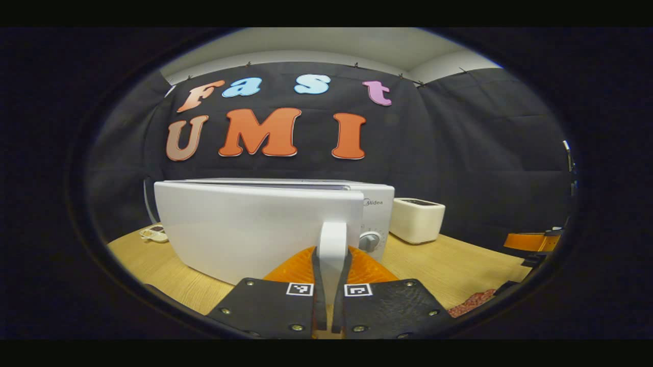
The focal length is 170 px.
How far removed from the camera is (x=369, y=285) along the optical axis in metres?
0.07

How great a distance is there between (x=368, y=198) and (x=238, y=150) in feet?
2.17

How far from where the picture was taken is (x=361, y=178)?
721 mm

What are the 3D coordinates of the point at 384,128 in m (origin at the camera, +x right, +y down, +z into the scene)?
(0.294, -0.330, 0.736)

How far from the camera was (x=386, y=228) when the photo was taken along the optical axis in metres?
0.26

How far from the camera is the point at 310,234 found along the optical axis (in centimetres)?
14.0

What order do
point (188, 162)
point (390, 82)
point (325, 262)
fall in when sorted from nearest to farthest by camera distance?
1. point (325, 262)
2. point (188, 162)
3. point (390, 82)

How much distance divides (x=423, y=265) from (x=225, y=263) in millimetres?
401

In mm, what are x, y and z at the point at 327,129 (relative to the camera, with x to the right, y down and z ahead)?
(4, -297, 718)

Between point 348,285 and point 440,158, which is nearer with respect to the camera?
point 348,285

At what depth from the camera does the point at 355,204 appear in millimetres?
138

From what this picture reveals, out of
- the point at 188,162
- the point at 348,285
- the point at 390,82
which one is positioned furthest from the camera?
the point at 390,82

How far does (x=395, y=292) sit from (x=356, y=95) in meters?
0.90

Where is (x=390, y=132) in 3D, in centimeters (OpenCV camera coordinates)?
(32.4, -30.7, 73.7)

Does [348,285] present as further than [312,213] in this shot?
No

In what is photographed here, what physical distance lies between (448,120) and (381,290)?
1.00m

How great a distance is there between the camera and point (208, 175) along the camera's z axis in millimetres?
651

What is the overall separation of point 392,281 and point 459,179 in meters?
0.87

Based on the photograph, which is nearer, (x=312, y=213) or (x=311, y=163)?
(x=312, y=213)

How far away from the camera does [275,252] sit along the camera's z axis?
0.14 meters

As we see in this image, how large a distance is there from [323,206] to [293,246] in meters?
0.05

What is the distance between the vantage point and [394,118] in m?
0.75

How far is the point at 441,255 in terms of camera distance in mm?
326
